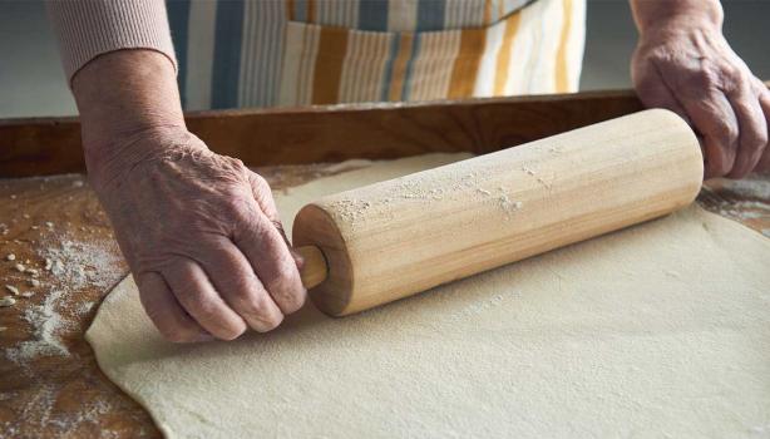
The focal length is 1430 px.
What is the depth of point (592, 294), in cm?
83.5
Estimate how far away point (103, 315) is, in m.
0.807
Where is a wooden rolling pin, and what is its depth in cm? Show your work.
Pixel: (493, 211)
Opposite edges: (305, 267), (700, 151)
Size in pixels = sqrt((700 - 305)**2 + (267 - 151)**2) = 412 px
True size ~ 24.0 cm
Depth = focal length * true size / size in pixels = 1430 * 24.0 / 412 = 83.3 cm
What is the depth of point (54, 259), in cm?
85.8
